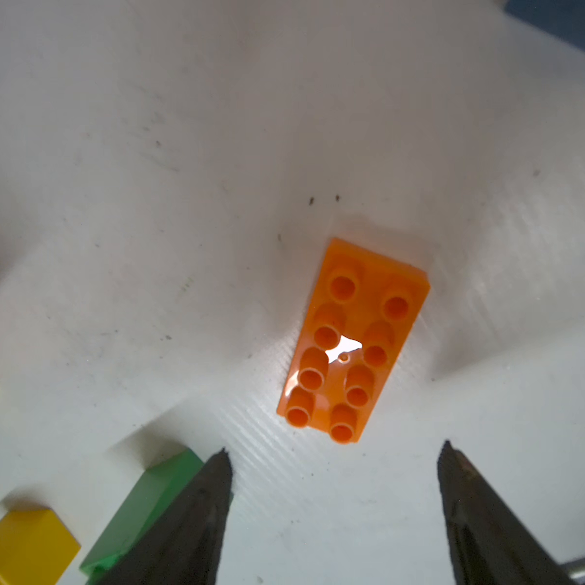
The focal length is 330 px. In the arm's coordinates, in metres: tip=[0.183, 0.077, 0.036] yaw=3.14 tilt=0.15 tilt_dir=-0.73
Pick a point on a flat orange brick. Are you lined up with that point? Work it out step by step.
Flat orange brick: pixel (354, 339)
Spot straight below the gripper: (336, 413)
Error right in the picture ≈ 0.005 m
Error up in the picture ≈ 0.027 m
Picture right, in the arm's axes = (cos(yaw), sin(yaw)) = (cos(3.14), sin(3.14)) = (-1.000, 0.002)
Picture up, in the arm's axes = (-sin(yaw), cos(yaw)) = (-0.002, -1.000)
Move = error right × picture right + error up × picture up = 0.005 × (-1.000, 0.002) + 0.027 × (-0.002, -1.000) = (-0.005, -0.027) m
New position = tip + move = (0.183, 0.077) + (-0.005, -0.027) = (0.178, 0.050) m
Distance to move = √((-0.005)² + (-0.027)²) = 0.027 m
Lined up (within 0.02 m)? 0.027 ≥ 0.02, so no
